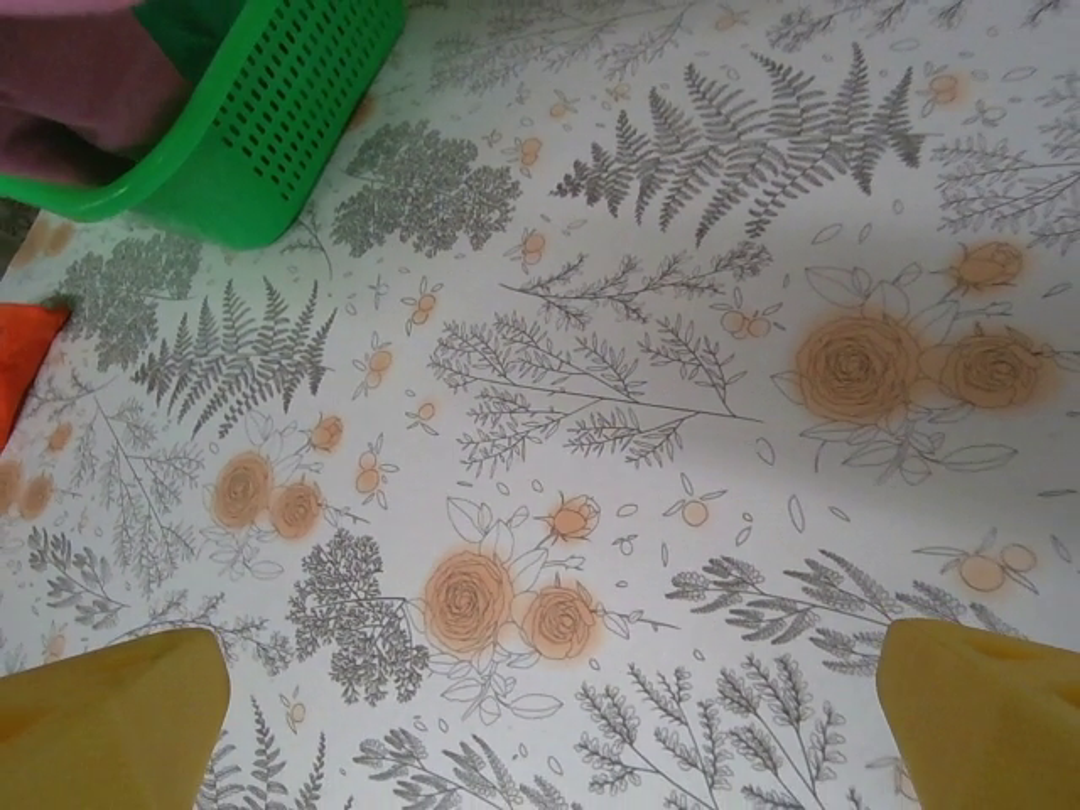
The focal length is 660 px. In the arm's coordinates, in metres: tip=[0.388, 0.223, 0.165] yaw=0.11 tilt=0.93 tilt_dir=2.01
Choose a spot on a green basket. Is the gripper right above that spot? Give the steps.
Green basket: at (253, 135)
Where the gripper would land: (729, 678)
Offset right in the image ≈ -0.198 m
Offset up in the image ≈ 0.261 m
Image right, in the arm's axes = (cos(yaw), sin(yaw)) = (cos(0.11), sin(0.11)) = (0.994, 0.110)
Image up, in the arm's axes = (-sin(yaw), cos(yaw)) = (-0.110, 0.994)
Move = offset right · image right + offset up · image up = -0.198 · (0.994, 0.110) + 0.261 · (-0.110, 0.994) = (-0.226, 0.238) m
Target = tip + move = (0.388, 0.223) + (-0.226, 0.238) = (0.162, 0.461) m
Length of the move = √((-0.226)² + 0.238²) = 0.328 m
Lined up (within 0.02 m)? 0.328 ≥ 0.02, so no
